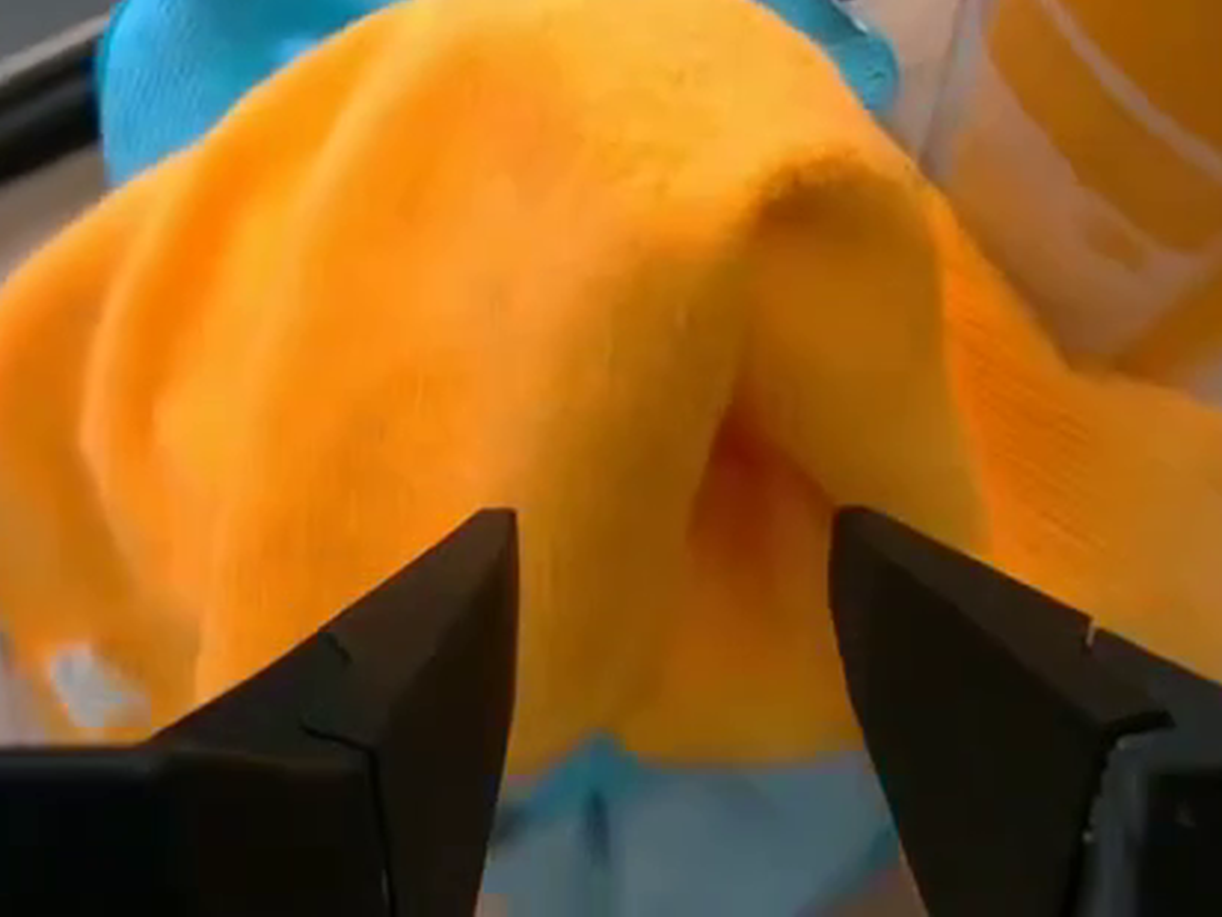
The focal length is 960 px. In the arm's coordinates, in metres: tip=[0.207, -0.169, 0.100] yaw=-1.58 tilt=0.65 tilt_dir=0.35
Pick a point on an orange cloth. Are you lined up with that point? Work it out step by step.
Orange cloth: pixel (550, 268)
Going straight down, the gripper lands at: (737, 565)
Gap right in the image ≈ -0.019 m
Gap up in the image ≈ 0.038 m
Image right, in the arm's axes = (cos(yaw), sin(yaw)) = (cos(-1.58), sin(-1.58)) = (-0.009, -1.000)
Image up, in the arm's axes = (-sin(yaw), cos(yaw)) = (1.000, -0.009)
Move = gap right · image right + gap up · image up = -0.019 · (-0.009, -1.000) + 0.038 · (1.000, -0.009) = (0.038, 0.019) m
New position = tip + move = (0.207, -0.169) + (0.038, 0.019) = (0.245, -0.150) m
Length of the move = √(0.038² + 0.019²) = 0.042 m
Lined up (within 0.02 m)? 0.042 ≥ 0.02, so no
